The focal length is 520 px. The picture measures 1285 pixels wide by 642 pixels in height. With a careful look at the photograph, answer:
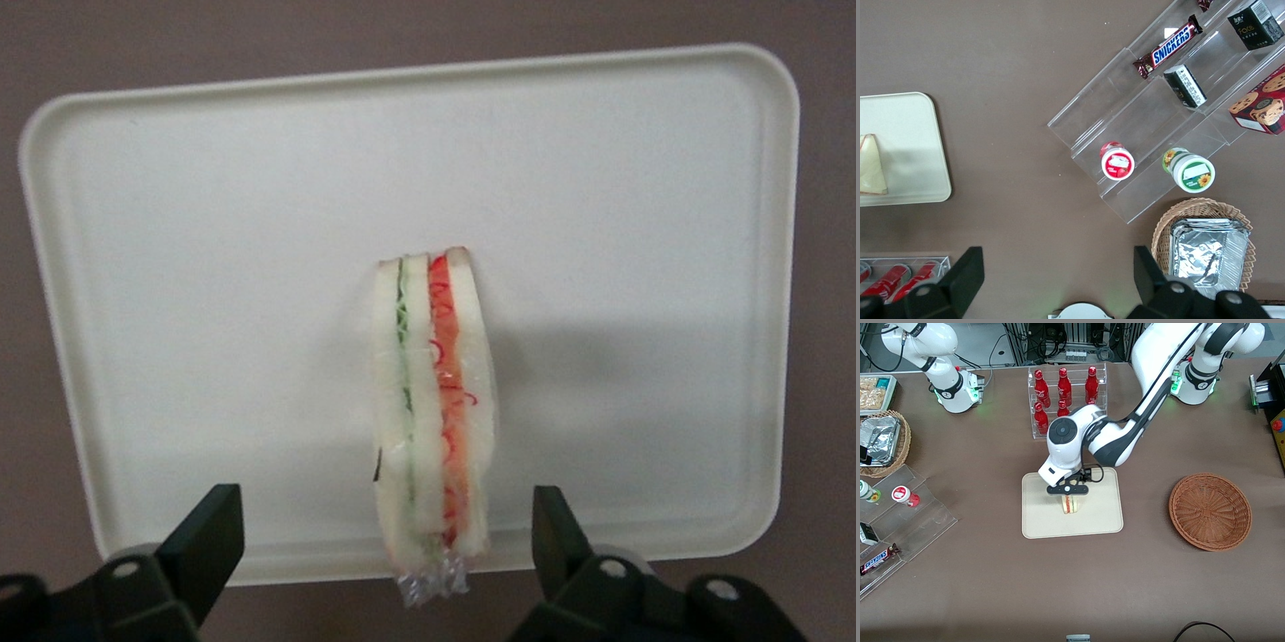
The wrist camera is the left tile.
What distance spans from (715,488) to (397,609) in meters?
0.196

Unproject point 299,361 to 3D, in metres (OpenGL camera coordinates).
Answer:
(-0.069, -0.022, -0.280)

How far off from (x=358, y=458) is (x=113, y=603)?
196mm

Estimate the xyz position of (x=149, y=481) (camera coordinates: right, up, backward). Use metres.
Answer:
(-0.157, -0.090, -0.292)

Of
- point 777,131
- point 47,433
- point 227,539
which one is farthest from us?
point 47,433

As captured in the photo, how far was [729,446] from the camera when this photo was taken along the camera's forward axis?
0.286 m

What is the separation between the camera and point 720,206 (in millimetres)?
265

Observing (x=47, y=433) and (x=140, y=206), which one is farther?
(x=47, y=433)

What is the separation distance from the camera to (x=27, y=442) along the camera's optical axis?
11.45 inches

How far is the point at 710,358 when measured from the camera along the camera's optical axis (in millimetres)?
278

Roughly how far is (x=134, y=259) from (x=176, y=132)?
6.9 cm

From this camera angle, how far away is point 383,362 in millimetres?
215

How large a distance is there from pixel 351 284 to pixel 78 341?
15.1 cm

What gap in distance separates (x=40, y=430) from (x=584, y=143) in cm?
33.1

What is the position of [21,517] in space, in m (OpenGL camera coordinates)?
(-0.234, -0.113, -0.298)

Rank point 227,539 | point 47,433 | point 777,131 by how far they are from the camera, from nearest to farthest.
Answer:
point 227,539
point 777,131
point 47,433

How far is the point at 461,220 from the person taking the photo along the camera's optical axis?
268mm

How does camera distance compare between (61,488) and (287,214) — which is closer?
(287,214)

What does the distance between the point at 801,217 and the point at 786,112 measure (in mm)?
53

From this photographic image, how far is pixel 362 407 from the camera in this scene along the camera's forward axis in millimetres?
284

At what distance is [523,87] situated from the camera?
0.257 metres

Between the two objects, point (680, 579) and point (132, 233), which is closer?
point (132, 233)

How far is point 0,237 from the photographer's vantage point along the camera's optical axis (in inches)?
10.75
